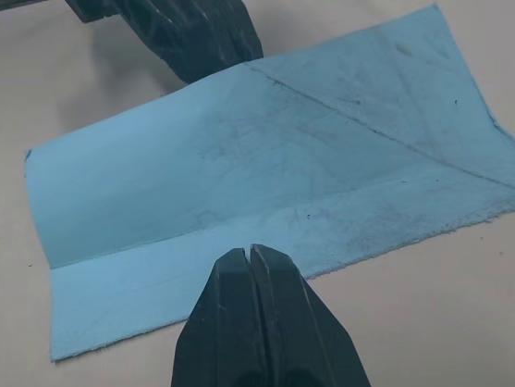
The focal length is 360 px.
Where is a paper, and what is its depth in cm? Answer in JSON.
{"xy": [341, 152], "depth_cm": 11.4}
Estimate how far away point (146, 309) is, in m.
0.098
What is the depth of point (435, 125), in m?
0.115
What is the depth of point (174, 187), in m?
0.111
